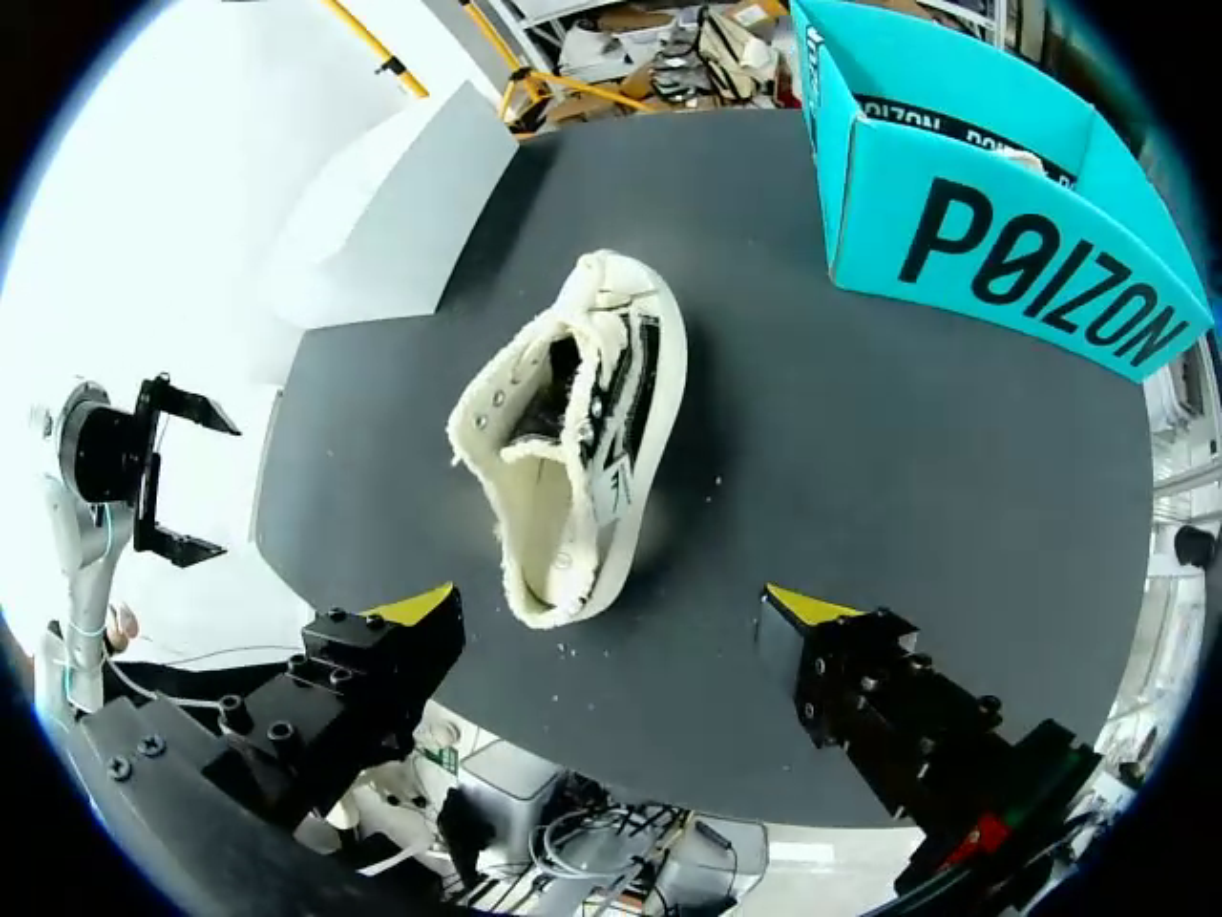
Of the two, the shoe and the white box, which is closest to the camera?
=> shoe
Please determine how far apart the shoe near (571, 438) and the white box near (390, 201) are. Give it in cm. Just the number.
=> 33.2
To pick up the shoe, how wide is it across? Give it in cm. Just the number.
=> 13.1
